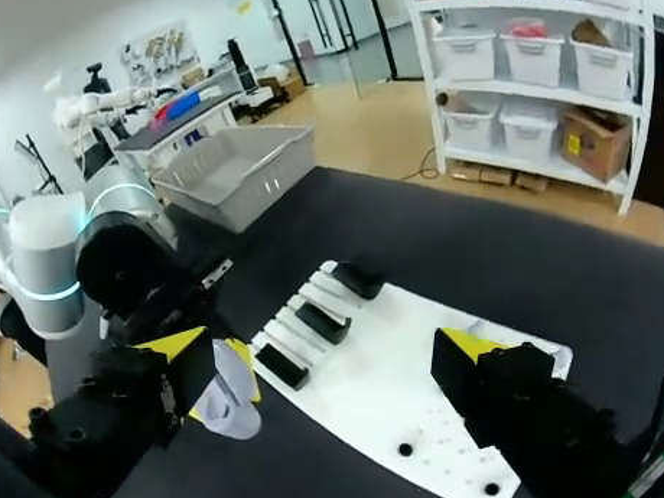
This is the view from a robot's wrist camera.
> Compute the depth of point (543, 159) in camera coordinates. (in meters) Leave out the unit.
1.24
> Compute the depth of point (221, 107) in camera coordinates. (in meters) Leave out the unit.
1.66
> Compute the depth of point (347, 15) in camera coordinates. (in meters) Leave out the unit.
2.55
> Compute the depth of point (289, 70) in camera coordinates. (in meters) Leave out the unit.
4.01
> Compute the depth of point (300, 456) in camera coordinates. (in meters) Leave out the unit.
0.22
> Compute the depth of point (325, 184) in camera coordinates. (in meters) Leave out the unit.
0.52
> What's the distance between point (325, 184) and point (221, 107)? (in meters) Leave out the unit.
1.52
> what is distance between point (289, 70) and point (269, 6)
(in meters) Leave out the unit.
1.13
